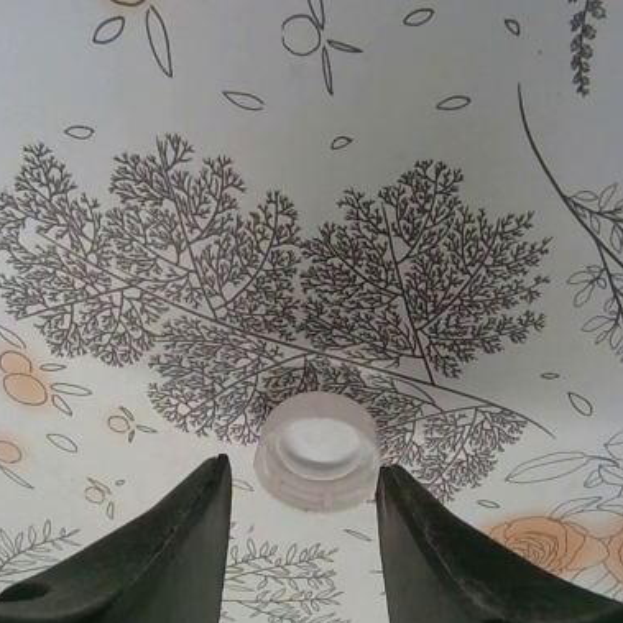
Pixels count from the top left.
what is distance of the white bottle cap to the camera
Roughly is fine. 6in
